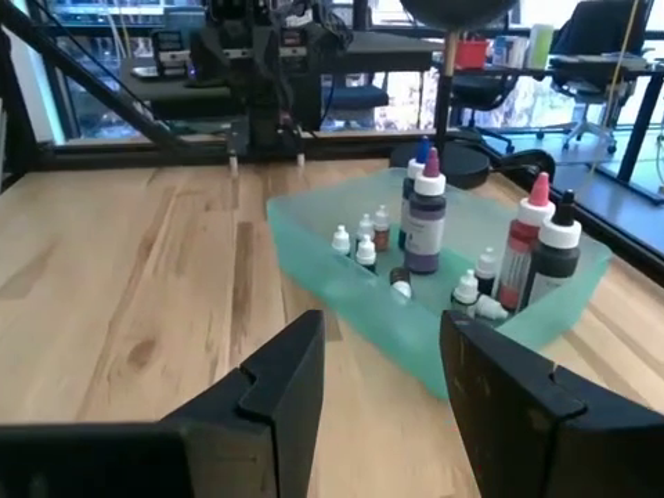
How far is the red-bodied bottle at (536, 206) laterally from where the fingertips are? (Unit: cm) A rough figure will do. Right by 14 centimetres
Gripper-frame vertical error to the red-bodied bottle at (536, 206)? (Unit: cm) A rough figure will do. Down by 4 centimetres
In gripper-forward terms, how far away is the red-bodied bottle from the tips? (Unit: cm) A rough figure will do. 25 centimetres
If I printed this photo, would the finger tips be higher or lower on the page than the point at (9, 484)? Higher
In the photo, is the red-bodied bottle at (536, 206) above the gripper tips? Yes
